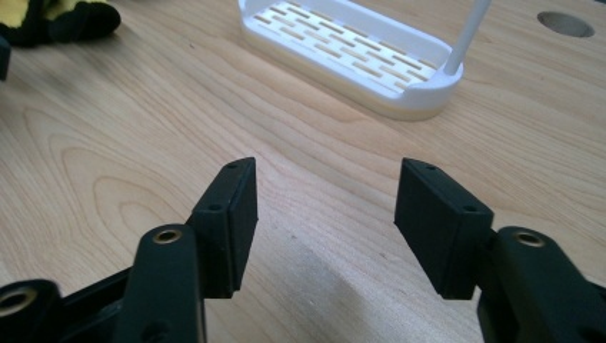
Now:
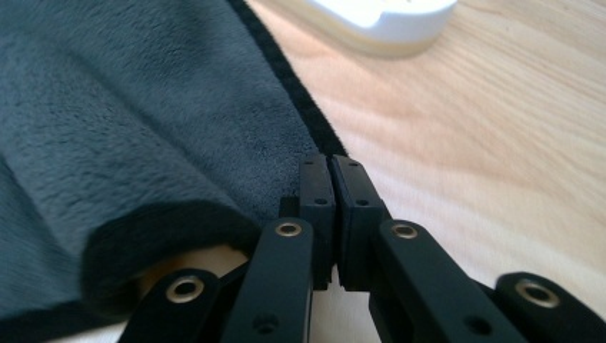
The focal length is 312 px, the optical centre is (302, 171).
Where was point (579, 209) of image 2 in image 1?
[581, 233]
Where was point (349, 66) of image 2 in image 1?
[381, 128]
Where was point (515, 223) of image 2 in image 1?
hidden
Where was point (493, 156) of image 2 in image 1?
[505, 193]
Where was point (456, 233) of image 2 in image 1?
hidden
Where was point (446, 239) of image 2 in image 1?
hidden
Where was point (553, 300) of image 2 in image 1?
on the gripper
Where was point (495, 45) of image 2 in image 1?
[491, 108]
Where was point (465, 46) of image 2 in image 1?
[468, 110]
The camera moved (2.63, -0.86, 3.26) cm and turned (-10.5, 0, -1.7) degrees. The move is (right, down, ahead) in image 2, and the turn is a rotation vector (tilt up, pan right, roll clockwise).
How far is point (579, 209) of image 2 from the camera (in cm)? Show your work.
Same point in image 1: (581, 233)
Lens distortion: small
Without the rotation = (581, 233) rotated by (10.5, 0, 1.7) degrees = (574, 183)
Shift in y = 183 − 209 = -26 px
Pixels from centre = 183 − 171 = 12 px
Depth = (focal length × move down − pixels from centre × move ahead) ÷ shift = (312 × (-0.86) − 12 × 3.26) ÷ (-26) = (-268.32 − 39.12) ÷ (-26) = -307.44 ÷ (-26) = 11.8 cm
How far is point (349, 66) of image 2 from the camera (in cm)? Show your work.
Same point in image 1: (381, 128)
Lens distortion: small
Without the rotation = (381, 128) rotated by (10.5, 0, 1.7) degrees = (387, 70)
Shift in x = 387 − 349 = 38 px
Pixels from centre = 387 − 302 = 85 px
Depth = (focal length × move right − pixels from centre × move ahead) ÷ shift = (312 × 2.63 − 85 × 3.26) ÷ 38 = (820.56 − 277.1) ÷ 38 = 543.46 ÷ 38 = 14.3 cm
